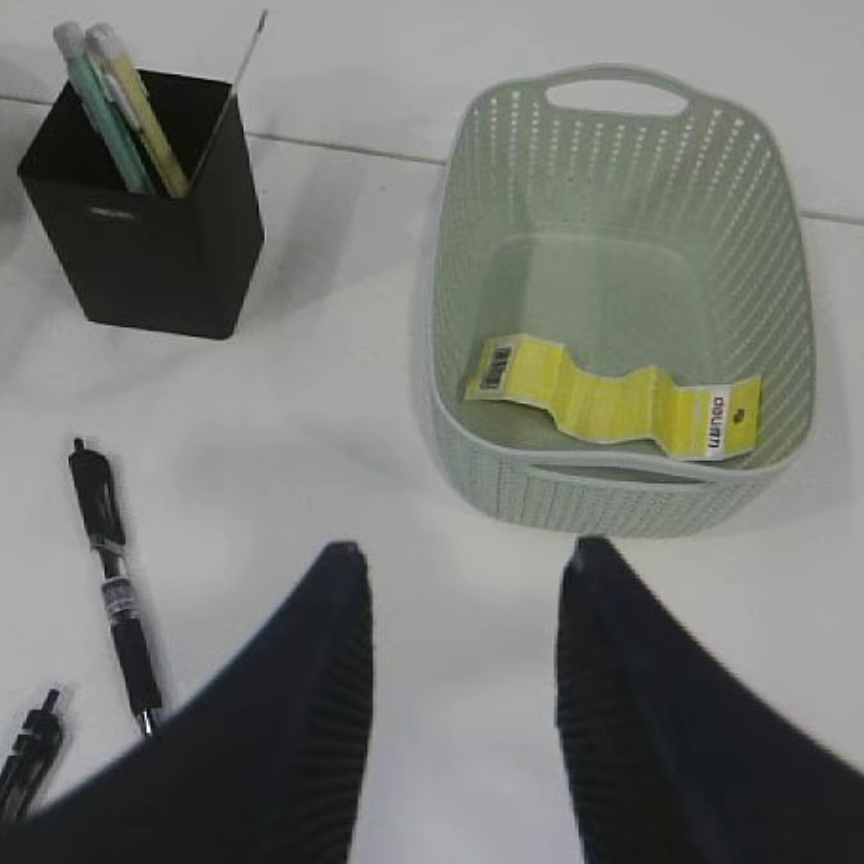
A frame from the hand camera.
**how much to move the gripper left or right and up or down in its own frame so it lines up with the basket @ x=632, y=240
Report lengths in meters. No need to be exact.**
Move the gripper 0.10 meters right and 0.07 meters down.

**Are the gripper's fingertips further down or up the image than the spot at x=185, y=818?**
In the image, the gripper's fingertips appear further up.

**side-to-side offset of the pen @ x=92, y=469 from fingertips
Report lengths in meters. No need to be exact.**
0.16 meters left or so.

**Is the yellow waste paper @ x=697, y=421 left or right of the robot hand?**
I'd say right.

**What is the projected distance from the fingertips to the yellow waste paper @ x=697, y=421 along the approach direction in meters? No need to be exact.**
Looks like 0.29 meters.

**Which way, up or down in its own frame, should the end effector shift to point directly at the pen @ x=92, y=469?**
To aim directly at the pen @ x=92, y=469, the end effector must shift, in its own frame, down.

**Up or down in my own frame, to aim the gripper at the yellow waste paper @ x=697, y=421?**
Move down.

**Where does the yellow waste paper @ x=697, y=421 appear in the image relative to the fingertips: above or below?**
The yellow waste paper @ x=697, y=421 appears above the fingertips in the image.

